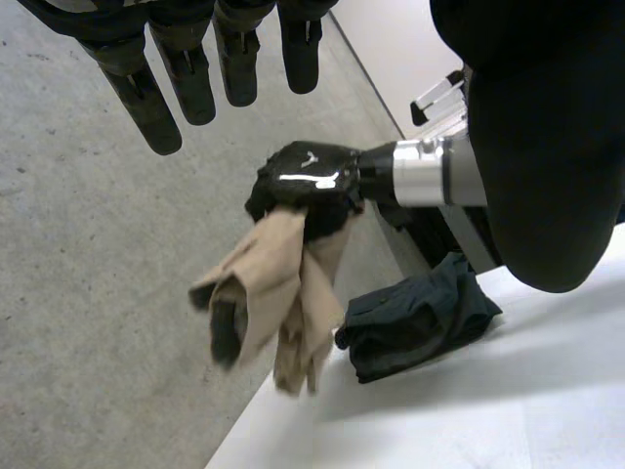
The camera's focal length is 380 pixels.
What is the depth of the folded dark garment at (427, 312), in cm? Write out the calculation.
Real span ≈ 21.9 cm
Edge pixels: (348, 351), (480, 287)
Apparent span = √((480 - 348)² + (351 - 287)²) = 147 px
Distance = focal length · real span / apparent span = 380 · 21.9 / 147 = 56.6 cm
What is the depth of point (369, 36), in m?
2.474
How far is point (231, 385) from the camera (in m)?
0.784
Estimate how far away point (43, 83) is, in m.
0.735
